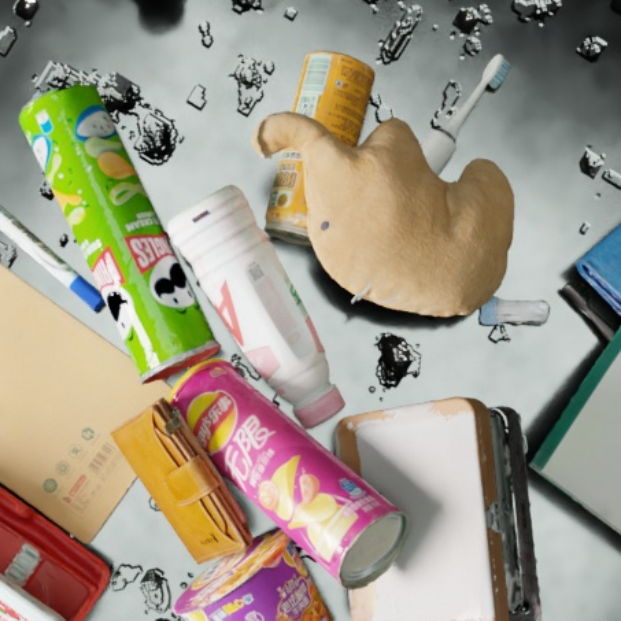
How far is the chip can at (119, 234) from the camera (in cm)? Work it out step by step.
Opposite edges: (48, 90), (178, 369)
True span across the view ≈ 24.5 cm
Span in pixels = √((178 - 48)² + (369 - 90)²) = 308 px
Focal length ≈ 1260 px
Depth = focal length · true span / span in pixels = 1260 · 24.5 / 308 = 100.2 cm
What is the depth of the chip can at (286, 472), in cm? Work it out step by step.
Opposite edges: (177, 380), (391, 565)
True span across the view ≈ 21.3 cm
Span in pixels = √((391 - 177)² + (565 - 380)²) = 283 px
Depth = focal length · true span / span in pixels = 1260 · 21.3 / 283 = 94.8 cm
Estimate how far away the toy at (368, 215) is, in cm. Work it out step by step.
Opposite edges: (253, 139), (513, 237)
True span across the view ≈ 21.2 cm
Span in pixels = √((513 - 253)² + (237 - 139)²) = 278 px
Depth = focal length · true span / span in pixels = 1260 · 21.2 / 278 = 96.1 cm
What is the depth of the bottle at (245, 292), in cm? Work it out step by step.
Opposite edges: (197, 201), (331, 419)
True span across the view ≈ 20.2 cm
Span in pixels = √((331 - 197)² + (419 - 201)²) = 256 px
Depth = focal length · true span / span in pixels = 1260 · 20.2 / 256 = 99.4 cm
